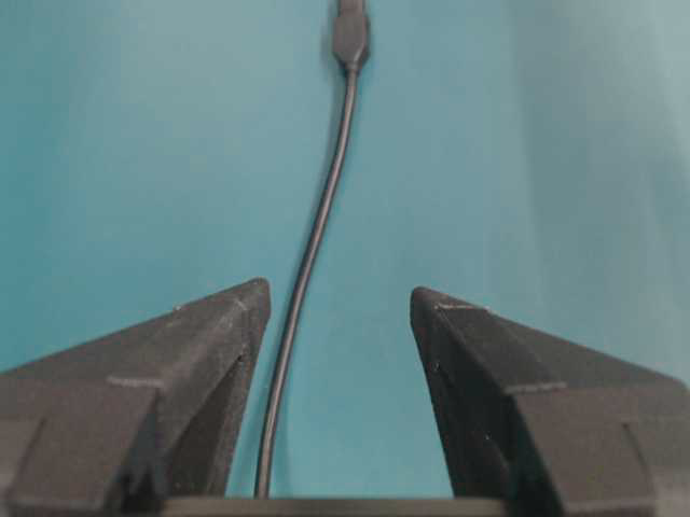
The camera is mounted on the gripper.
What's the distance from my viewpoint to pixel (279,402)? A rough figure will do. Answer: 0.28 meters
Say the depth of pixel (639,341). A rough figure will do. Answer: 0.28 meters
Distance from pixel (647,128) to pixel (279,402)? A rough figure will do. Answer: 0.21 meters
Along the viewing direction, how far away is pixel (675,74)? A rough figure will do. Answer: 0.32 meters
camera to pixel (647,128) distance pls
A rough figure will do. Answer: 0.31 meters
